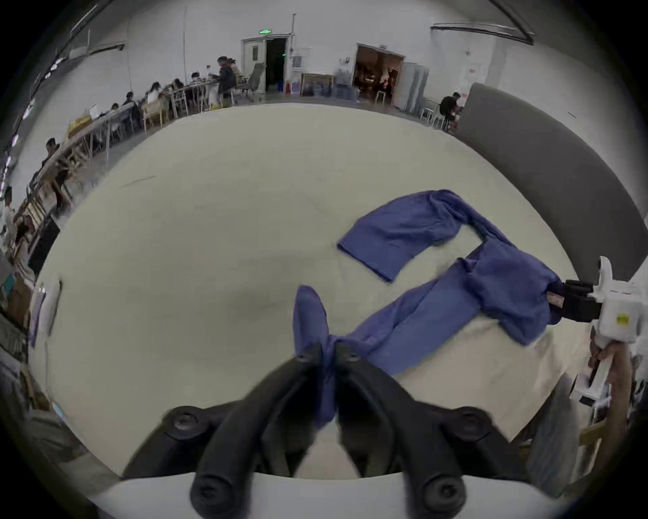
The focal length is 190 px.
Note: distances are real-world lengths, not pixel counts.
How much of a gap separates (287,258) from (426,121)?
263.40 inches

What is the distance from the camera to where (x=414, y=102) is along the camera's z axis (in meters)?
4.309

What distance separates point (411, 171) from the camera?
0.426 metres

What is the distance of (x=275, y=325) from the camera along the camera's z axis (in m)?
0.177

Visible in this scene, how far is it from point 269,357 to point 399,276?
0.571 feet

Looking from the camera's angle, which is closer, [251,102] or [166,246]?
[166,246]

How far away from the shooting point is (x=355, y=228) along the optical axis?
264mm

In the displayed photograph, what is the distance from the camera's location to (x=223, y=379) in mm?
138

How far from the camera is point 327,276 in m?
0.217

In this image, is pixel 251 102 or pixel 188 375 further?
pixel 251 102

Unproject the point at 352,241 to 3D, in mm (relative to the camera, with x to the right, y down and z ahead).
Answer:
(37, -24, 249)

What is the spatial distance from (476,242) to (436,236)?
12.1cm

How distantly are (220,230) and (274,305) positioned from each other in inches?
5.39

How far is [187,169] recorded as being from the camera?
0.345 meters

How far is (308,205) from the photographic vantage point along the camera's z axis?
0.944ft

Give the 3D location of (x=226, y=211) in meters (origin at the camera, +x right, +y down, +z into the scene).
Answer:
(-0.149, -0.075, 0.265)

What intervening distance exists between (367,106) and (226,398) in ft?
20.244

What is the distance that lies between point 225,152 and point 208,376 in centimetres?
48.7

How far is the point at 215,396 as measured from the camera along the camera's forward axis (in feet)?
0.420

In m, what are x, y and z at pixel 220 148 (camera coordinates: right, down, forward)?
(-0.281, -0.302, 0.416)

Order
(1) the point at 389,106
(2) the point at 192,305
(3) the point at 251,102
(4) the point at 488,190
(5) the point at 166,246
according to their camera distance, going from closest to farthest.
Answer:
(2) the point at 192,305 < (5) the point at 166,246 < (4) the point at 488,190 < (3) the point at 251,102 < (1) the point at 389,106

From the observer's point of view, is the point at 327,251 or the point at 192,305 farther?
the point at 327,251

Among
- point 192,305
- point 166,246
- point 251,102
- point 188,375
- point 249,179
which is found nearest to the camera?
point 188,375
